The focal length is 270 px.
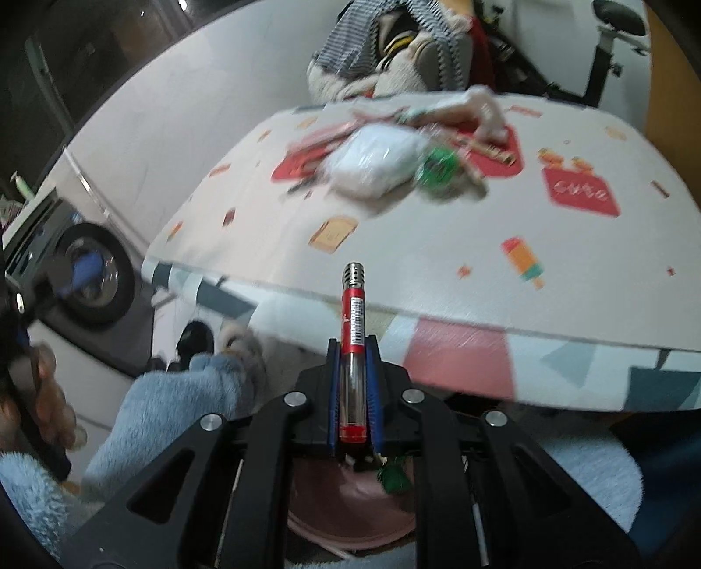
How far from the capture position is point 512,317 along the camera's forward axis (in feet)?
0.555

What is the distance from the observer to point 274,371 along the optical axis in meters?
0.767

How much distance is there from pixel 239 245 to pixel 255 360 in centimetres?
50.9

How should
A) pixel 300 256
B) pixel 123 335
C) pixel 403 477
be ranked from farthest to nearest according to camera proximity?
pixel 123 335, pixel 403 477, pixel 300 256

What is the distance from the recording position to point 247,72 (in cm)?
81.4

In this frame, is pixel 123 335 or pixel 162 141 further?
pixel 123 335

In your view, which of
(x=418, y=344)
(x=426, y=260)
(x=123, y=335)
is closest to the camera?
(x=418, y=344)

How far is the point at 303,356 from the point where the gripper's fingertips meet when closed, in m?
0.685

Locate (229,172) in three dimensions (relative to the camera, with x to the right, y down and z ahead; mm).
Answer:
(-259, -232, 501)

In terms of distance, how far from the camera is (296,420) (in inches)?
2.81

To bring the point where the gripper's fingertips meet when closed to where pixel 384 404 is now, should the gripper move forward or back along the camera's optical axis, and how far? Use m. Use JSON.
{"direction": "back", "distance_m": 0.052}

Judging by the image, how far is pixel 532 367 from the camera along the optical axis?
0.147 meters

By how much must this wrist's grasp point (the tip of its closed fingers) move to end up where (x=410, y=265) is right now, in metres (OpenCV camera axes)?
(0.049, -0.050, 0.096)

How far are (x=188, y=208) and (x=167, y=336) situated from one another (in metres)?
0.847

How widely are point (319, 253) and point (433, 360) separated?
151 mm

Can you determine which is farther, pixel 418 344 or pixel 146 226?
pixel 146 226

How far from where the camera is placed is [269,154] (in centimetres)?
48.2

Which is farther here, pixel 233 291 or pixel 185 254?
pixel 185 254

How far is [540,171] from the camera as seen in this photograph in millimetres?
239

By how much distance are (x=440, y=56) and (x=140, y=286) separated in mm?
1651

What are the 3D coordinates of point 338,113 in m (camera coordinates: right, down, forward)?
(-0.029, -0.371, 0.517)

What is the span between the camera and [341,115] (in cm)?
50.0

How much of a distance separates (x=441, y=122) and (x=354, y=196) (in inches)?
7.58

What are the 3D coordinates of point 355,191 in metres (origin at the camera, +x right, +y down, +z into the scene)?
(0.005, -0.095, 0.275)

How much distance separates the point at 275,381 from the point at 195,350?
32.9 centimetres

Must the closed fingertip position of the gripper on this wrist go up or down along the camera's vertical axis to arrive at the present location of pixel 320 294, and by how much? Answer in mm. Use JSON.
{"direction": "up", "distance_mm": 24}

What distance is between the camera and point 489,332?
17.1 cm
